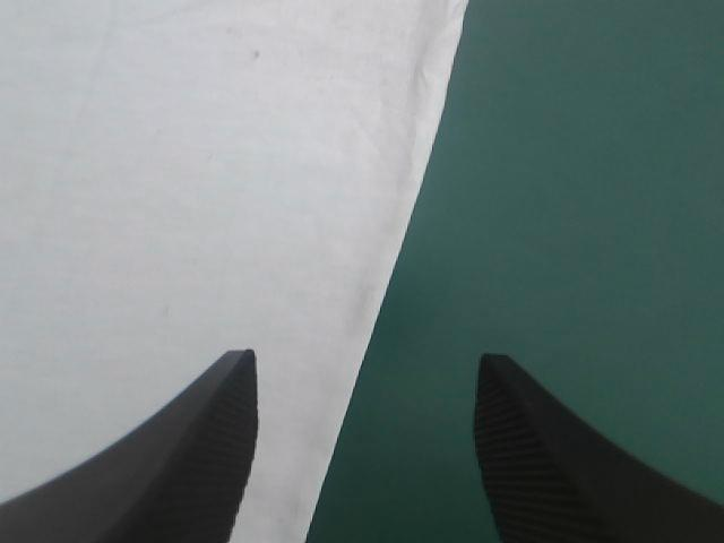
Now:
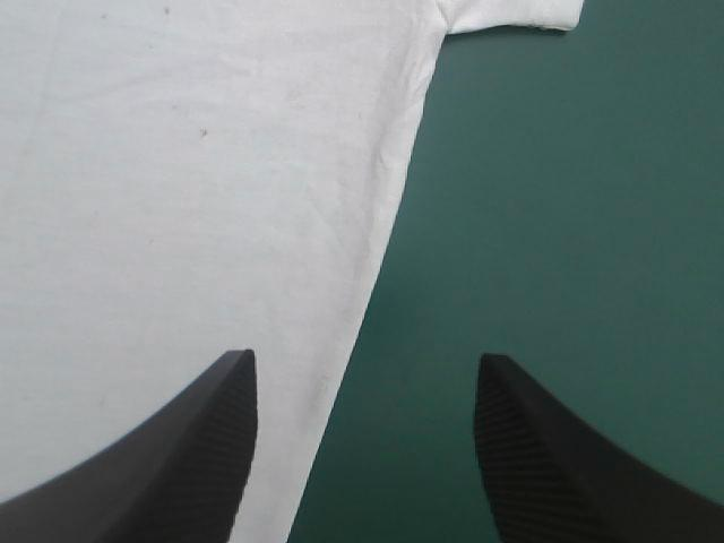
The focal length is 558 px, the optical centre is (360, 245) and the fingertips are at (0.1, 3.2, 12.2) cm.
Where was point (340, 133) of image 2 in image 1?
[383, 51]
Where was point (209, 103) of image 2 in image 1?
[262, 25]
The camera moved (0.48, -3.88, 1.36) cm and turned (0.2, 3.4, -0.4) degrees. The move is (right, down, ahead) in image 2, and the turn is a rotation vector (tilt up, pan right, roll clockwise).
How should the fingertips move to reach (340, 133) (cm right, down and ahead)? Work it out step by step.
In image 1: (383, 51)
Lens distortion: small
With the camera's turn undone = (383, 51) rotated by (-0.2, -3.4, 0.4) degrees = (351, 53)
Disparity in y = 53 - 133 = -80 px
Pixels from centre = 53 - 245 = -192 px
Depth = (focal length × move down - pixels from centre × move ahead) / disparity = (558 × (-3.88) - (-192) × 1.36) / (-80) = (-2165.04 - (-261.12)) / (-80) = -1903.92 / (-80) = 23.8 cm
Right of the camera = (x - centre x) × depth / focal length = (340 - 360) × 23.8 / 558 = -0.9 cm
Down from the camera = (y - centre y) × depth / focal length = (133 - 245) × 23.8 / 558 = -4.8 cm
Offset = (right, down, depth) - fingertips = (-0.9, -4.8, 23.8) - (0.1, 3.2, 12.2) = (-1.0, -8.0, 11.6) cm
Is that point where the fingertips would close? no
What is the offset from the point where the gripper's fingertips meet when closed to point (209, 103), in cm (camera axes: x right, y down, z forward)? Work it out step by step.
In image 1: (262, 25)
Lens distortion: small
With the camera's turn undone = (262, 25) rotated by (-0.2, -3.4, 0.4) degrees = (229, 24)
Disparity in y = 24 - 103 = -79 px
Pixels from centre = 24 - 245 = -221 px
Depth = (focal length × move down - pixels from centre × move ahead) / disparity = (558 × (-3.88) - (-221) × 1.36) / (-79) = (-2165.04 - (-300.56)) / (-79) = -1864.48 / (-79) = 23.6 cm
Right of the camera = (x - centre x) × depth / focal length = (209 - 360) × 23.6 / 558 = -6.4 cm
Down from the camera = (y - centre y) × depth / focal length = (103 - 245) × 23.6 / 558 = -6.0 cm
Offset = (right, down, depth) - fingertips = (-6.4, -6.0, 23.6) - (0.1, 3.2, 12.2) = (-6.5, -9.2, 11.4) cm
Is that point where the fingertips would close? no
